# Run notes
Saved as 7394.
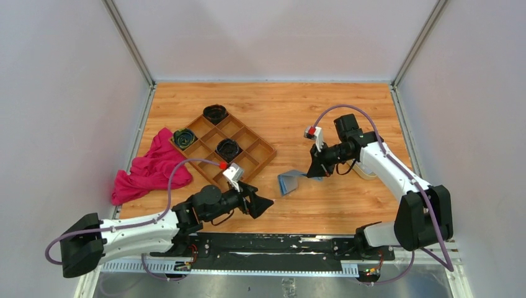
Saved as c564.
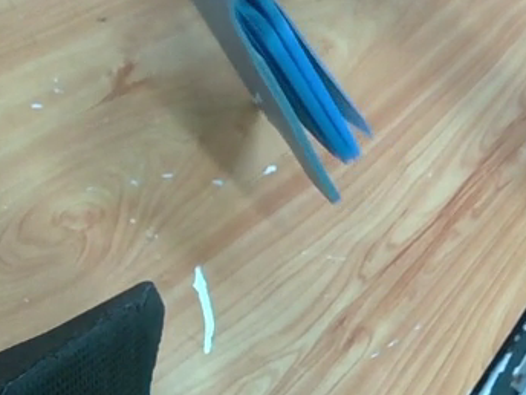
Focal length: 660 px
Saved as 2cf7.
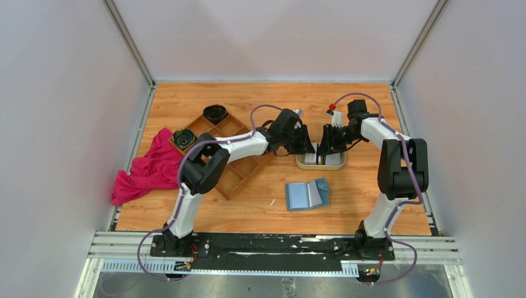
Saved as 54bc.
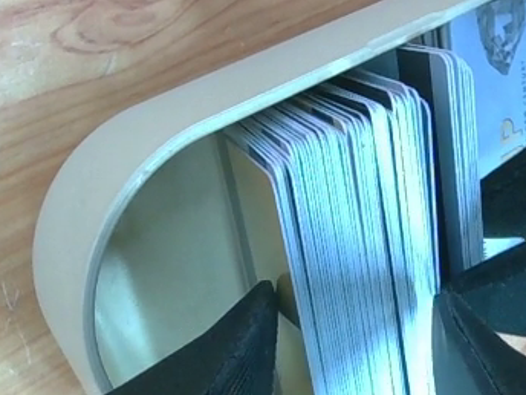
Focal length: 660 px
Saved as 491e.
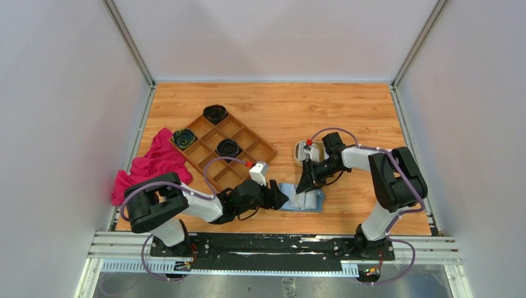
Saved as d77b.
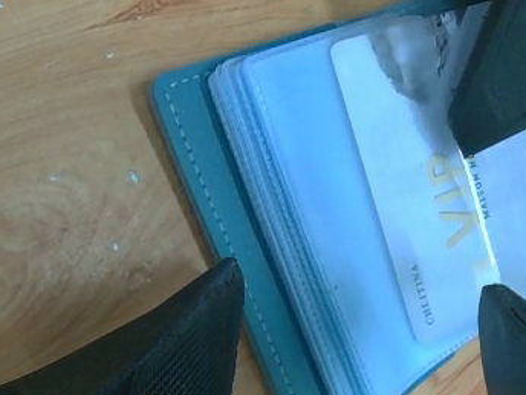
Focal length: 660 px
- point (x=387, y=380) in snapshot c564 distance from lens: 28 centimetres
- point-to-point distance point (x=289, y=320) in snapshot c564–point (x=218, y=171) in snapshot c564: 7 centimetres
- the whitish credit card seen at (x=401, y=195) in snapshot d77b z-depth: 17 centimetres
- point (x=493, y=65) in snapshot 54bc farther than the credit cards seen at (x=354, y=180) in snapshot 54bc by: 5 centimetres
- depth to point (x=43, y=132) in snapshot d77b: 15 centimetres
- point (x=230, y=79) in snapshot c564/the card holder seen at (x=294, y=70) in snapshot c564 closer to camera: the card holder seen at (x=294, y=70) in snapshot c564
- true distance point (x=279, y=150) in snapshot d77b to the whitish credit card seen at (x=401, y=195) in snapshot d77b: 4 centimetres
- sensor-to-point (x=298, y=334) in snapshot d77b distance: 17 centimetres
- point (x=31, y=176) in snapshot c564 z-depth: 25 centimetres
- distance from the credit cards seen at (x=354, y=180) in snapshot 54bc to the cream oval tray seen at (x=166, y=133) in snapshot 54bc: 4 centimetres
